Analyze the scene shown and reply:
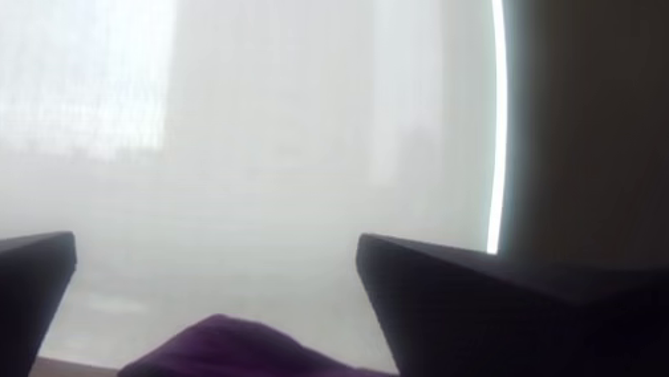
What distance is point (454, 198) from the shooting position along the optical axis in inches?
31.87

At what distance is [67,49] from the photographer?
59.4 cm

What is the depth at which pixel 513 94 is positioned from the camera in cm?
82.1

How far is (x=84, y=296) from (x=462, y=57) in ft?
2.538

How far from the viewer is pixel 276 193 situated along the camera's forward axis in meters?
0.706

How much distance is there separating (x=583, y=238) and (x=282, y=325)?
516mm

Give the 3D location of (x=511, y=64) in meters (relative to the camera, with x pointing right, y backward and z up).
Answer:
(0.355, -0.820, 0.224)

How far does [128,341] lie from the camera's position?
634 mm

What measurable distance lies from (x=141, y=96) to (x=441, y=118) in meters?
0.512

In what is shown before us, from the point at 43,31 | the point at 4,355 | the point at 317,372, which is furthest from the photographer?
the point at 43,31

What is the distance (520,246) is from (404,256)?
2.615ft

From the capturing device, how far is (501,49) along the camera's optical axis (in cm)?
83.9

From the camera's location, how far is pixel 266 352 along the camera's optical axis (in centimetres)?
38.9

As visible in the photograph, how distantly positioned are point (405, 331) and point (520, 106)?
81.8 cm

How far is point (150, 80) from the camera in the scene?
0.640 m

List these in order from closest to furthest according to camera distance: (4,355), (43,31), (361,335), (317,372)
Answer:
(4,355) → (317,372) → (43,31) → (361,335)

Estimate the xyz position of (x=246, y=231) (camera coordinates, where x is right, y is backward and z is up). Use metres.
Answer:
(-0.134, -0.692, -0.067)

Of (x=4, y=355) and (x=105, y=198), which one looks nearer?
(x=4, y=355)

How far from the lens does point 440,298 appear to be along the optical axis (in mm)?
80

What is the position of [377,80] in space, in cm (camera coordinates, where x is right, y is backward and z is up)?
(7.7, -75.9, 18.0)

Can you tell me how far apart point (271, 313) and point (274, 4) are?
50.1cm

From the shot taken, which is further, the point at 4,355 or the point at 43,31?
the point at 43,31
